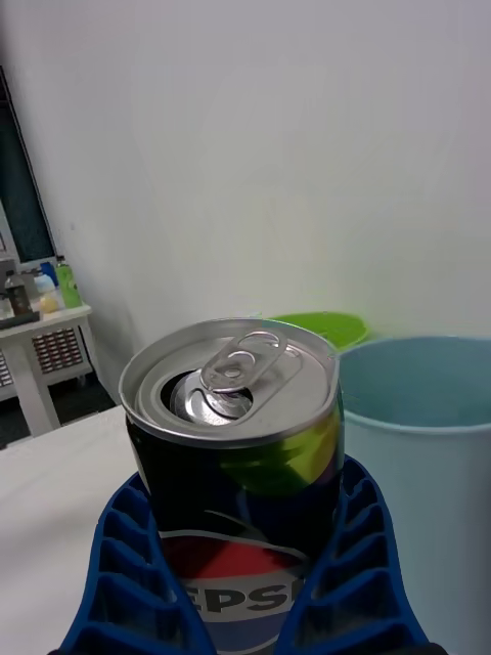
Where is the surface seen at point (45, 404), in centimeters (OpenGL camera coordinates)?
(-80.6, -30.5, -164.6)

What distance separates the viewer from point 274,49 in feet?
1.574

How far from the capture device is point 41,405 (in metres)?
1.576

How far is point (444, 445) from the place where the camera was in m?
0.232

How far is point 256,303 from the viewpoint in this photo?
27.65 inches

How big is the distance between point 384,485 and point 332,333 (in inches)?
10.02

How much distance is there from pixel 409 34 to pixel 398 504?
1.242ft

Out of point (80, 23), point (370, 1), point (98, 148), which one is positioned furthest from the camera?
point (98, 148)

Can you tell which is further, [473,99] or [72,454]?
[72,454]

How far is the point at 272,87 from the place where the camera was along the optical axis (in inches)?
19.79

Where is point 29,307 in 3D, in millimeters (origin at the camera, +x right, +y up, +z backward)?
(-829, 90, -1562)

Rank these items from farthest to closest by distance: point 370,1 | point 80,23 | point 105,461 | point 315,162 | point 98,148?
point 98,148 > point 80,23 > point 105,461 > point 315,162 > point 370,1

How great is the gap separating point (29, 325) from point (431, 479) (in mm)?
1544

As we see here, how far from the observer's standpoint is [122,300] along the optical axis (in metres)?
1.589

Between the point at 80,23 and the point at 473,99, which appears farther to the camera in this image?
the point at 80,23

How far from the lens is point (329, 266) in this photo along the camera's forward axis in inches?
20.19

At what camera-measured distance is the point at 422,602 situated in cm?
28.4

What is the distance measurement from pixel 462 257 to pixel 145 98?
0.749m

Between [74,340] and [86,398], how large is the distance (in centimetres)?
57.4

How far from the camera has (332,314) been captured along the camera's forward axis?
0.495 meters

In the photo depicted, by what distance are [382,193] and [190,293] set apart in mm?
603

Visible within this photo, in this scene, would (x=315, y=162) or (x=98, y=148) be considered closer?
(x=315, y=162)

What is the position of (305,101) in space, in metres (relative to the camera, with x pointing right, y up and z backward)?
(0.074, 0.265, -0.463)
